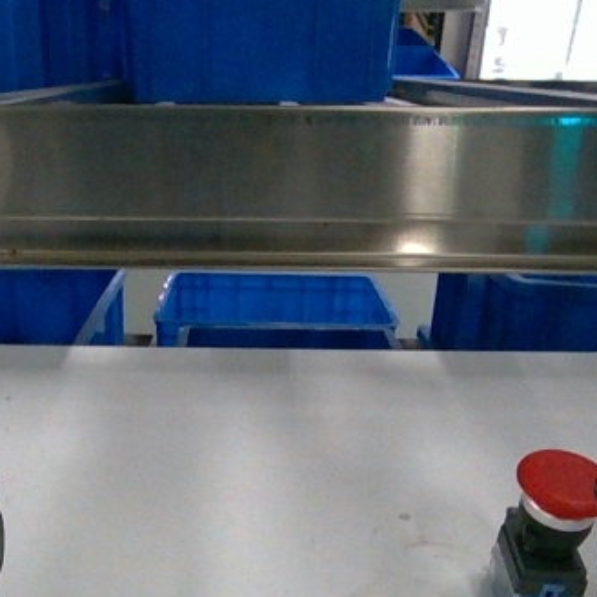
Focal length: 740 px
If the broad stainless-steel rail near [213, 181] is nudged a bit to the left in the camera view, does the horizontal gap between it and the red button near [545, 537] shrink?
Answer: no
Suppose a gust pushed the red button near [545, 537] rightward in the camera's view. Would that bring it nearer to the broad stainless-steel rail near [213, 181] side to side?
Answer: no
